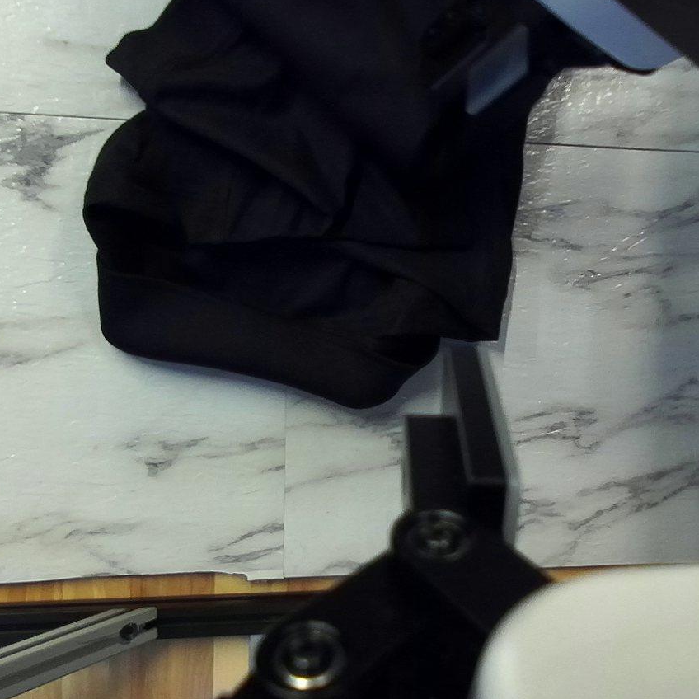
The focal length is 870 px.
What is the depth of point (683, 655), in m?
0.07
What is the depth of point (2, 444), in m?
0.50
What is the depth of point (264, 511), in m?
0.54
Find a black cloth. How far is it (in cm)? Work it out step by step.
Position in the image: (301, 199)
Edge pixels: (140, 97), (519, 188)
Apparent size = sqrt((519 - 140)**2 + (188 - 97)**2) = 390 px
Actual size ~ 23.2 cm
Depth = focal length * actual size / apparent size = 870 * 23.2 / 390 = 51.8 cm
